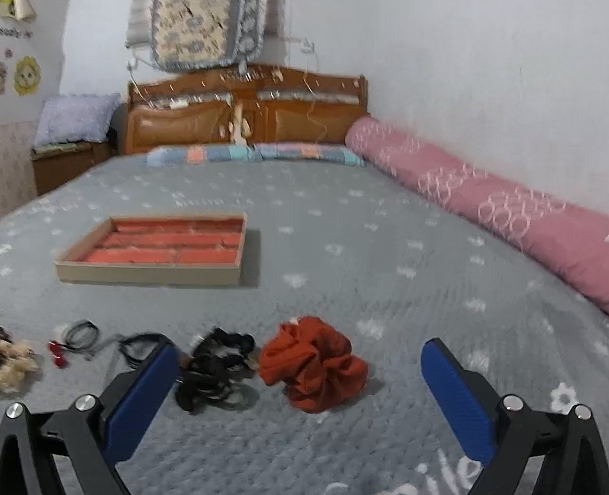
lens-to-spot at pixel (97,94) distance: 1.7 m.
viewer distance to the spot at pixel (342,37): 1.8 m.
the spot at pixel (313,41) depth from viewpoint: 1.8 m.
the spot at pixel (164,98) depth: 1.8 m.
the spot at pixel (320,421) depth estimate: 0.2 m.
